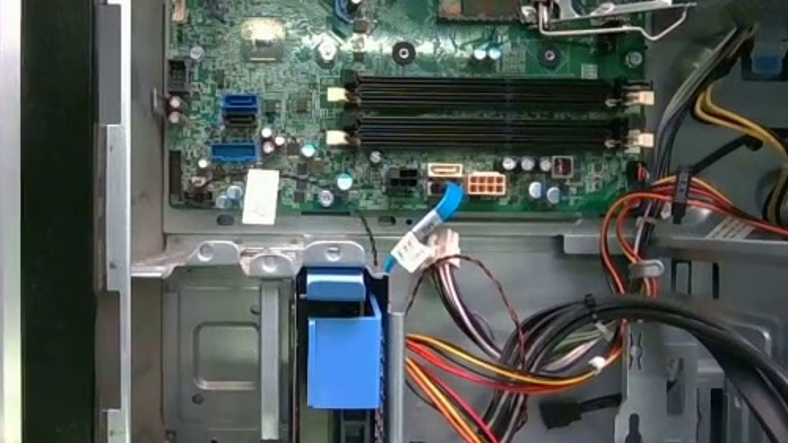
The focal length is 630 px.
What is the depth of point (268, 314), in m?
0.181
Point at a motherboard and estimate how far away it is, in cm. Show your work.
Position in the image: (361, 52)
Endpoints: (167, 27), (598, 27)
Apparent size = 598 − 167 = 431 px
Physical size ≈ 21.8 cm
Depth = focal length × physical size ÷ apparent size = 630 × 21.8 ÷ 431 = 31.9 cm
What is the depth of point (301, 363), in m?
0.181
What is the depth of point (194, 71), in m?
0.313
